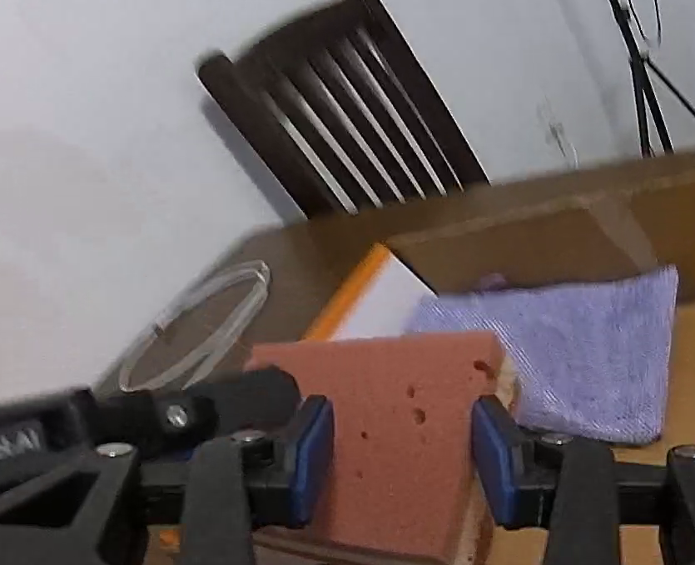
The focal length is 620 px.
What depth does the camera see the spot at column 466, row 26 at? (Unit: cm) roughly 124.1 cm
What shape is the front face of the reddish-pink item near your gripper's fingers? Roughly rectangular
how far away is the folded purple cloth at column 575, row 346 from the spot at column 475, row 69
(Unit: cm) roughly 110.0 cm
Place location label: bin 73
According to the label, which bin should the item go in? Bin 73
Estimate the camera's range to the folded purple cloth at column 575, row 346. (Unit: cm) roughly 28.6 cm
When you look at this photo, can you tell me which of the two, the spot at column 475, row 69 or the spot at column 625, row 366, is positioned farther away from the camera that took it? the spot at column 475, row 69
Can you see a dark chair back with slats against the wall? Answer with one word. Yes
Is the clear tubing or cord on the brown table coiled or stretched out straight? It is coiled into a loop.
